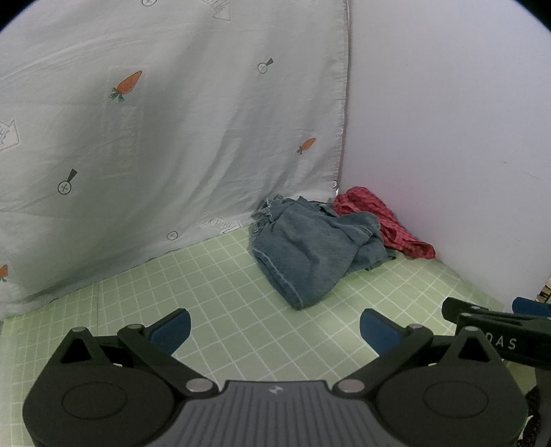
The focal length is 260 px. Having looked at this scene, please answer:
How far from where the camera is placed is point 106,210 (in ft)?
1.495

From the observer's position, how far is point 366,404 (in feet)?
0.167

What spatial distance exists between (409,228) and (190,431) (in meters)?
0.693

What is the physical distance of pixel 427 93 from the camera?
17.11 inches

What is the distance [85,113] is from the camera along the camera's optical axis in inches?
13.04

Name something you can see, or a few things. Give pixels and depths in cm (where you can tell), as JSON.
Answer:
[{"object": "rumpled red checked garment", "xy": [385, 220]}, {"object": "crumpled blue denim garment", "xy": [310, 251], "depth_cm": 51.7}, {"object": "carrot-printed sheet", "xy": [172, 120], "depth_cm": 45.5}]

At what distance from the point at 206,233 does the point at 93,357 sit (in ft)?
1.935

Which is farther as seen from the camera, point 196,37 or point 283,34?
point 283,34

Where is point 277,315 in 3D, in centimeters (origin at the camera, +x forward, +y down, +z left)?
(44.5, 12.2, 0.2)

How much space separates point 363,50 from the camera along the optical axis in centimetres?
52.1

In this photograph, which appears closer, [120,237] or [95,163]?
[95,163]

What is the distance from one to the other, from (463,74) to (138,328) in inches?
25.53

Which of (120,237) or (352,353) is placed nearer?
(352,353)

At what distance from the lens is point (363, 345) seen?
39.0 centimetres

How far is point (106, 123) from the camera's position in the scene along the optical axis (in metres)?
0.370

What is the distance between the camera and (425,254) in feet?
1.729

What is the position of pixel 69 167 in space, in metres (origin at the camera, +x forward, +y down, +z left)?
(0.361, -0.158, 0.410)

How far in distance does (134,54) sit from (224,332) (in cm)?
55.6
